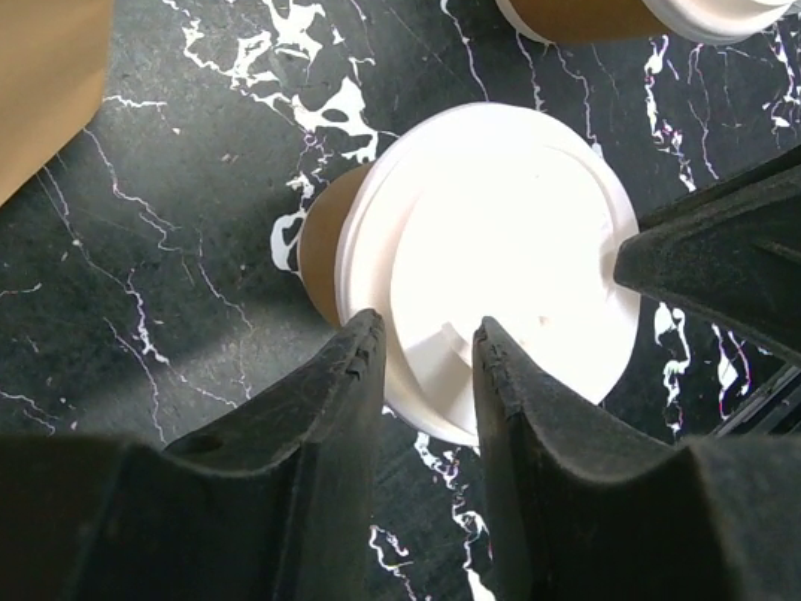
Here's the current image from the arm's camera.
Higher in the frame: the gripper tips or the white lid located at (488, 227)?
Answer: The white lid located at (488, 227)
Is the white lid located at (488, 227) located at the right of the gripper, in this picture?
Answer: Yep
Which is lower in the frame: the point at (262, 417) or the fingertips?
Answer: The point at (262, 417)
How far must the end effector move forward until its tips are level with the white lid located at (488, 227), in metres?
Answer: Approx. 0.021 m
